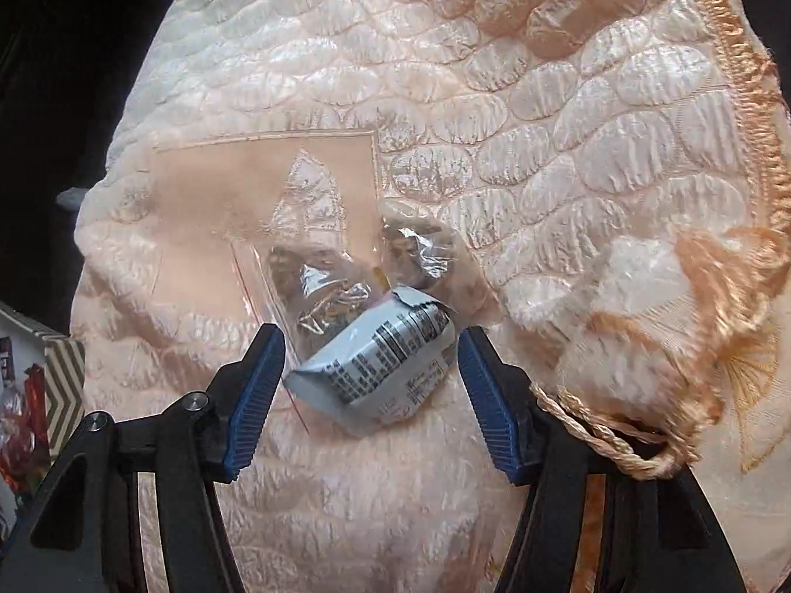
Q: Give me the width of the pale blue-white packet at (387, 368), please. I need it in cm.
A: ~6.3 cm
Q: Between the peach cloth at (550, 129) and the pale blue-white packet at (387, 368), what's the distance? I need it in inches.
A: ~5.0 in
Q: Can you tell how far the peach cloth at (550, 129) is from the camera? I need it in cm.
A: ~14.6 cm
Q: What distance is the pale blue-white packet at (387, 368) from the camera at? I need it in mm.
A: ~130 mm
